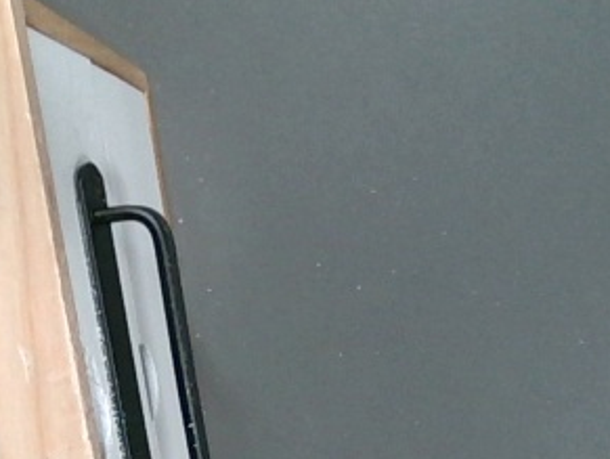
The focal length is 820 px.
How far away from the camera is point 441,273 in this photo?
1.681 ft

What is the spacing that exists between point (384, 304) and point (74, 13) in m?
0.267

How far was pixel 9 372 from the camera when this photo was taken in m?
0.307

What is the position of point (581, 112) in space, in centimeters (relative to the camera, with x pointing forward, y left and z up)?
(50.7, -16.2, 6.7)

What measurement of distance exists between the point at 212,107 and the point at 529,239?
0.690 ft

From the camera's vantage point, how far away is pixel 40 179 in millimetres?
305

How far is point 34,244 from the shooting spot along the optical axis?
0.306 metres

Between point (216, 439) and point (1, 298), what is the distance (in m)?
0.250

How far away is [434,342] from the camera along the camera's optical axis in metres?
0.513

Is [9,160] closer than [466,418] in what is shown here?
Yes

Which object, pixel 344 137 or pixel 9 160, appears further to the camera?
pixel 344 137

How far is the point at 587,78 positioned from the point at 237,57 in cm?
20.8

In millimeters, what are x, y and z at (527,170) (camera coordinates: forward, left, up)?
(509, -132, 33)

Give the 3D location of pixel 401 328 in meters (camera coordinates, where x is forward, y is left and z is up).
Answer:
(0.514, -0.060, -0.063)

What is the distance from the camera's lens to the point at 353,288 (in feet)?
1.690

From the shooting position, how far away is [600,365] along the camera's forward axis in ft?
1.668

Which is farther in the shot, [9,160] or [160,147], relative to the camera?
[160,147]

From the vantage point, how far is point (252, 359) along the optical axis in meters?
0.520

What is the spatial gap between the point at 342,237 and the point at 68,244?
224 mm

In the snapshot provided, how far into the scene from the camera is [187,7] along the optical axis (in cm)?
51.8

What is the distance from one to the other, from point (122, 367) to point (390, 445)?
0.745ft
